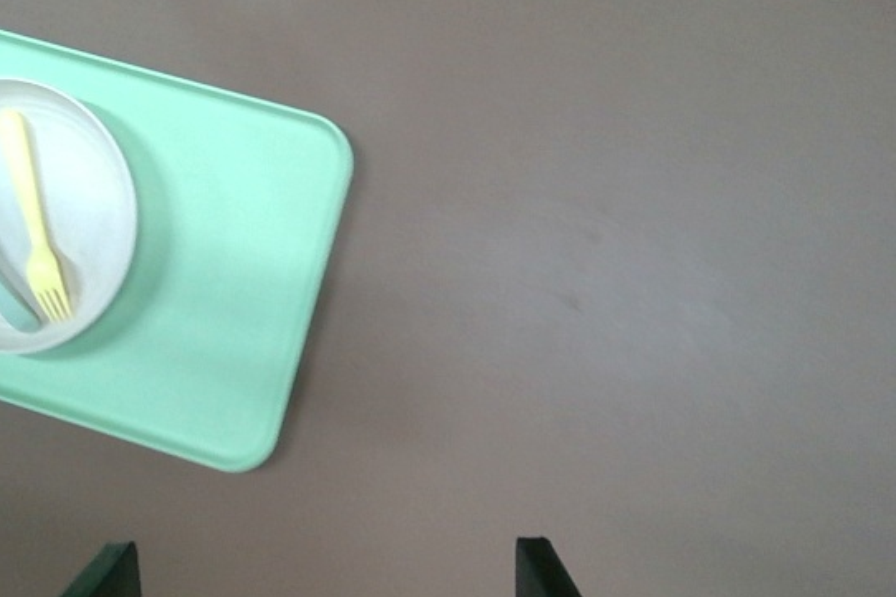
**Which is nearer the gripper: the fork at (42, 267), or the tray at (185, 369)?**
tray

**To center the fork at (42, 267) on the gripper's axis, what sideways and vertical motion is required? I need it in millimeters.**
229 left and 62 up

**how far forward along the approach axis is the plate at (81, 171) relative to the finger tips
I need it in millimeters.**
325

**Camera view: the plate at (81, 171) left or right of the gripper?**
left

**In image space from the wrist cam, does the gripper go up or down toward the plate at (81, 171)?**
up

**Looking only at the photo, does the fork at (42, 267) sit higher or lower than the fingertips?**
higher

